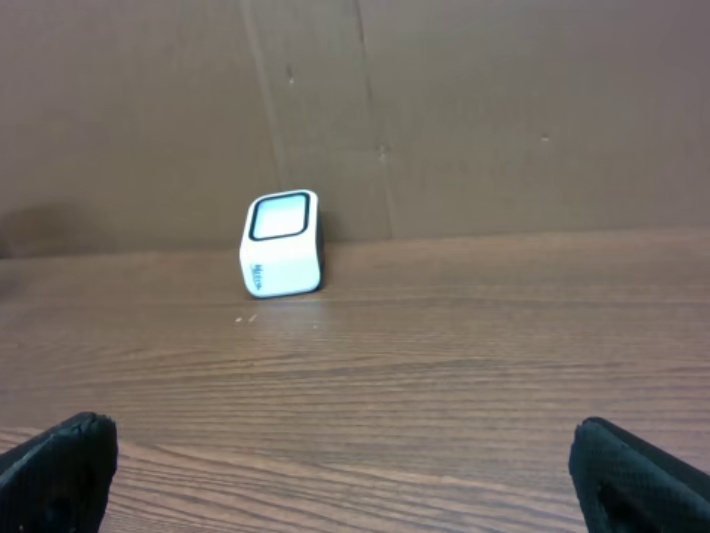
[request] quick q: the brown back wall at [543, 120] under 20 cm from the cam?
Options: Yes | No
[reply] No
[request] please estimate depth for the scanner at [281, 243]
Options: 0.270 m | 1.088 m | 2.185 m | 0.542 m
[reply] 0.542 m
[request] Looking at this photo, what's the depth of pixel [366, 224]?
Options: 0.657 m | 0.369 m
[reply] 0.657 m
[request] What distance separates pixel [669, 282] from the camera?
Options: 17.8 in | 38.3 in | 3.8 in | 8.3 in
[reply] 17.8 in
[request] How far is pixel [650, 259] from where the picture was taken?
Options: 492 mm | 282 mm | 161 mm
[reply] 492 mm
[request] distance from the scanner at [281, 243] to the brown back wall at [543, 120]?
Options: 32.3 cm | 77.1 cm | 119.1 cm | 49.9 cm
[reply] 32.3 cm
